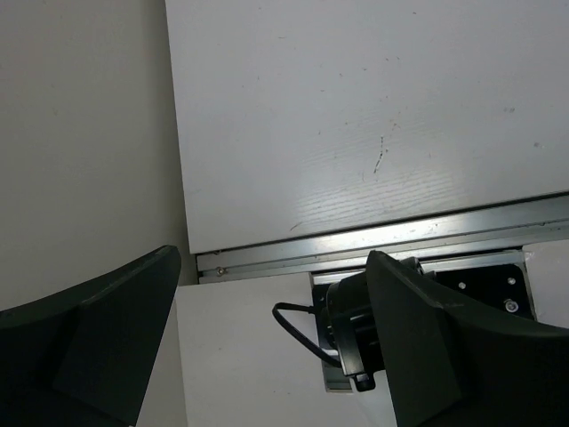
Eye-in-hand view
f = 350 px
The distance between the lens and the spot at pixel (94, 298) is 8.9 cm.
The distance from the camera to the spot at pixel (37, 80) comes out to 34.7 cm.
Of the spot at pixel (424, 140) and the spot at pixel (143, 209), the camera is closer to the spot at pixel (424, 140).
